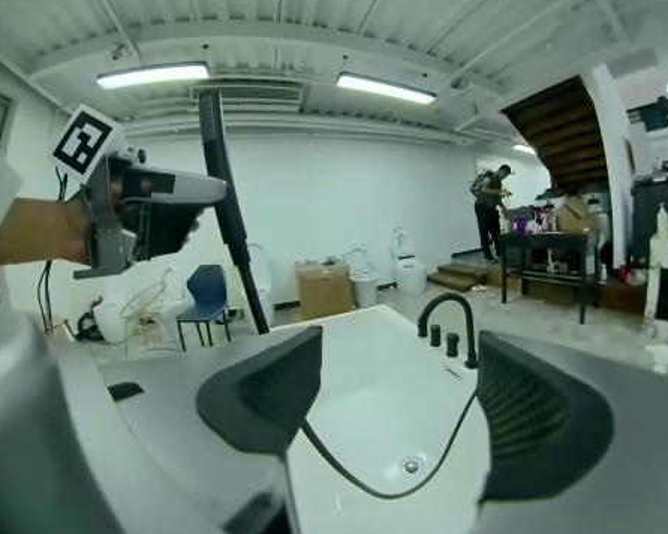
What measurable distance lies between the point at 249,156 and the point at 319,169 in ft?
3.27

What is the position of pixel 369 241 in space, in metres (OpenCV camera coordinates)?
(0.528, -0.382, 3.412)

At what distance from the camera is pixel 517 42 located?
102.8 cm

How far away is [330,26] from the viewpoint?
1.32 m

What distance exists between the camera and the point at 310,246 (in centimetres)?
324.0

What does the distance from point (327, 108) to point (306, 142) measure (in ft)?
2.00

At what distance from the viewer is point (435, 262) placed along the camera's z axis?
3.74 meters

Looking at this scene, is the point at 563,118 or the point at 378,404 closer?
the point at 378,404

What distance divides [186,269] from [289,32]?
2930mm

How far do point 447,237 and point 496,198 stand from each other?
1.20 metres

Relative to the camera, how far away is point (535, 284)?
2057 millimetres

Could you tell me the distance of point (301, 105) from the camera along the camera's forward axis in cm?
275.9

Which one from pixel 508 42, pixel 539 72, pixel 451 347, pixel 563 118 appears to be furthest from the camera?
pixel 563 118

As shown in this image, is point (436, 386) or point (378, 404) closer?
point (436, 386)

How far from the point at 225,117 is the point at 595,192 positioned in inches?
190.24

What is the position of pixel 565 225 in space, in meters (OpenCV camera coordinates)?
(2.384, -0.346, 1.548)

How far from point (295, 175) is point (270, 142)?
1.953 ft

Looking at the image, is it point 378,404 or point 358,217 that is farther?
point 358,217

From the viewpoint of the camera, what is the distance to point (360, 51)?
1.44 meters

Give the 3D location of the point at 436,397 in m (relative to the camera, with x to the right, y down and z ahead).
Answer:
(0.372, 0.533, 0.793)

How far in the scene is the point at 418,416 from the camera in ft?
2.94

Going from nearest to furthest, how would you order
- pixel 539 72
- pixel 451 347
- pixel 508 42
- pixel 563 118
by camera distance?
pixel 451 347, pixel 508 42, pixel 539 72, pixel 563 118

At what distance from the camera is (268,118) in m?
2.42
